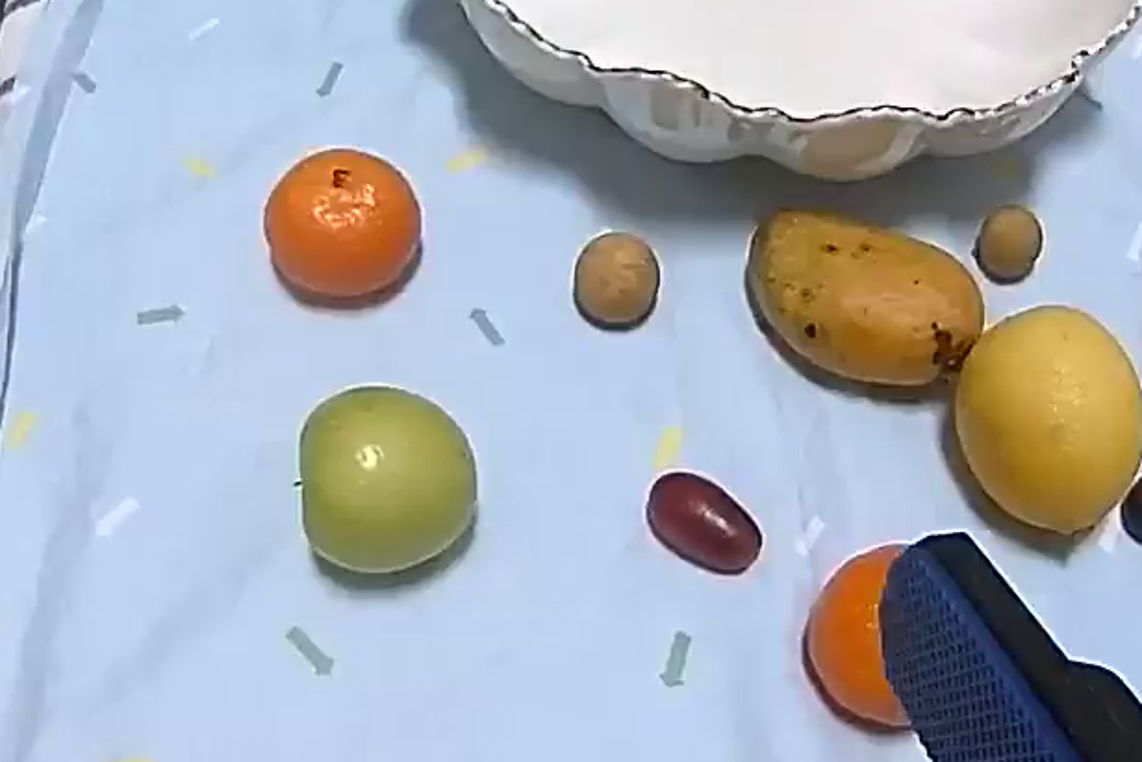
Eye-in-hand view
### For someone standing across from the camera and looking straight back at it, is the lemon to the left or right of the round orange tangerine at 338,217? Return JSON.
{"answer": "left"}

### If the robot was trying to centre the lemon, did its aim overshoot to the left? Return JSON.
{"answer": "yes"}

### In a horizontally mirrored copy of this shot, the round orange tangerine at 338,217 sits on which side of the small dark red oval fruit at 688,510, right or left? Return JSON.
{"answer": "right"}

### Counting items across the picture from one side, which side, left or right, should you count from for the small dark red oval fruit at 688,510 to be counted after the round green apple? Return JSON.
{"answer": "left"}

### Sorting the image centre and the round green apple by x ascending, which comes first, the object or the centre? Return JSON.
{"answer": "the object"}

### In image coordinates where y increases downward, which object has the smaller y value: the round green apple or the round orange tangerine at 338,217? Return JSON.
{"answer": "the round orange tangerine"}

